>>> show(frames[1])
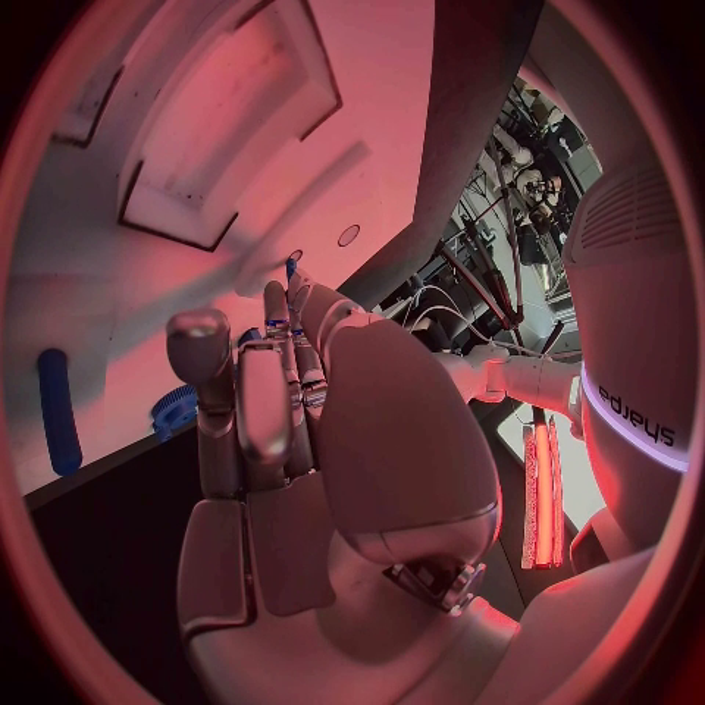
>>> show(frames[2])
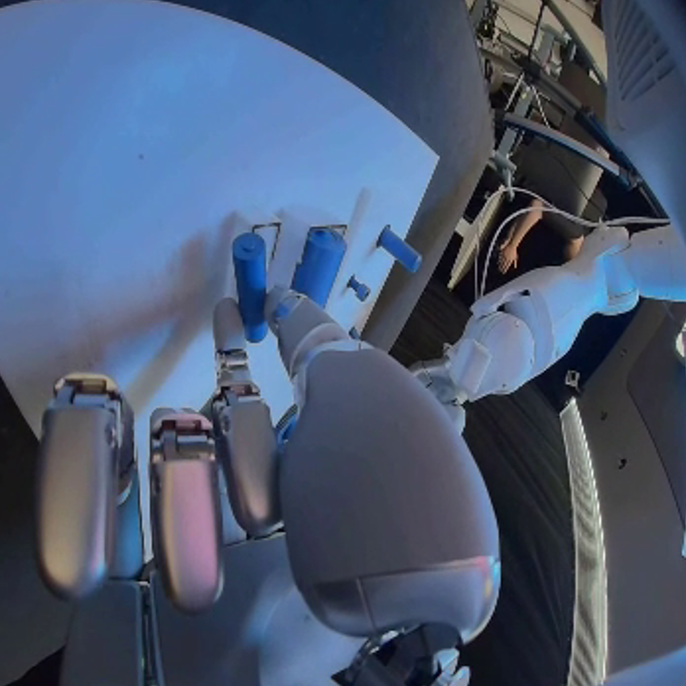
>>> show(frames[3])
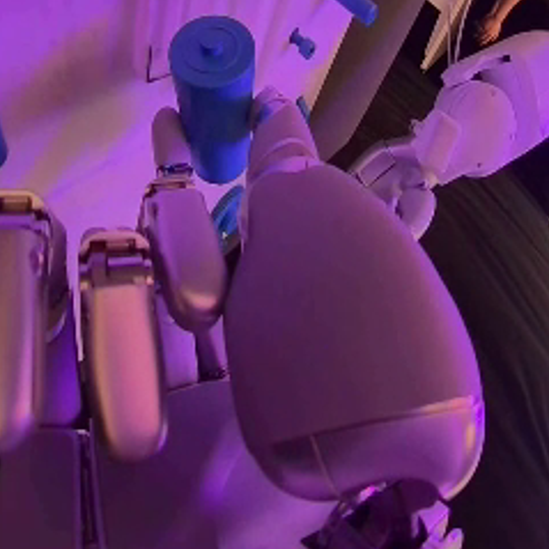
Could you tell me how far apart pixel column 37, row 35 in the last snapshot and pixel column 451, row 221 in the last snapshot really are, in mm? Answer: 1822
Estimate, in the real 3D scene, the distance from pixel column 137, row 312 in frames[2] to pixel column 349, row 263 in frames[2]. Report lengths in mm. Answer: 177
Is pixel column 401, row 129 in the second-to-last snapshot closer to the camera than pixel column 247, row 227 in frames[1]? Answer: Nope.
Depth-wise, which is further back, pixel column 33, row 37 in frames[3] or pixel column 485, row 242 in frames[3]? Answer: pixel column 485, row 242 in frames[3]
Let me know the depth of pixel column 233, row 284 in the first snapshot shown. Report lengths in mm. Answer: 118
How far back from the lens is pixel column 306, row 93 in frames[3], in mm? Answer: 327
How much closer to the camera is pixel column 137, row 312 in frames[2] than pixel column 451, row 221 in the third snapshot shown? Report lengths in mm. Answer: 1456
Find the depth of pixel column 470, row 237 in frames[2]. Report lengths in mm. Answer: 1604
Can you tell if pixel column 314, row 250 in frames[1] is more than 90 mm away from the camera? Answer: Yep.
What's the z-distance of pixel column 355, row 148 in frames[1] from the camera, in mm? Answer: 89
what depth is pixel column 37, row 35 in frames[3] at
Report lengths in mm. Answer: 77
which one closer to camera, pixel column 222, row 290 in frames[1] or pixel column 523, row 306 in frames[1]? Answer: pixel column 222, row 290 in frames[1]
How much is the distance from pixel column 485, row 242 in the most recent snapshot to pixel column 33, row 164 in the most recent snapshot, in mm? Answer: 2053
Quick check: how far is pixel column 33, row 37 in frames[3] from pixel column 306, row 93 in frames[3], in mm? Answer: 299
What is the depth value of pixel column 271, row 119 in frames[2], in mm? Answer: 102
